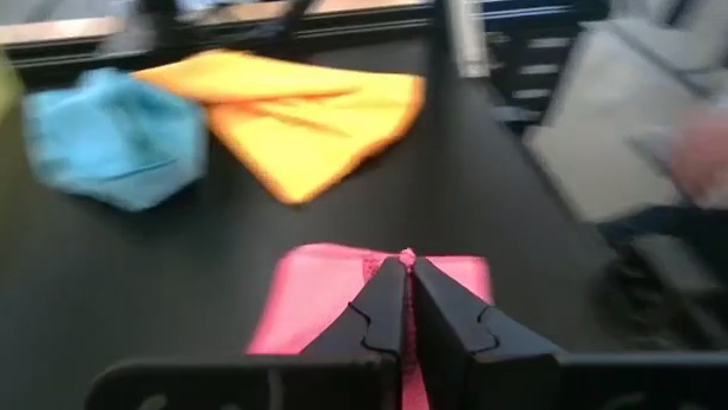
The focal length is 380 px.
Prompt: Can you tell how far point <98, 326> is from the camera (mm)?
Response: 269 millimeters

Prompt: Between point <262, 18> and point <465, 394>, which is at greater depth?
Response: point <262, 18>

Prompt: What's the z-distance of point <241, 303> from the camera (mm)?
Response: 278 millimeters

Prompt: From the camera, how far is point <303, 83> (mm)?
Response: 426 millimeters

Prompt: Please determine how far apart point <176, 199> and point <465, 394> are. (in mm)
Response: 344 millimeters

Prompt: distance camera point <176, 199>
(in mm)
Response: 348 millimeters

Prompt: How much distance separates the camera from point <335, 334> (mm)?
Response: 64 millimeters

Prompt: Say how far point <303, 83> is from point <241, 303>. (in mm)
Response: 254 millimeters

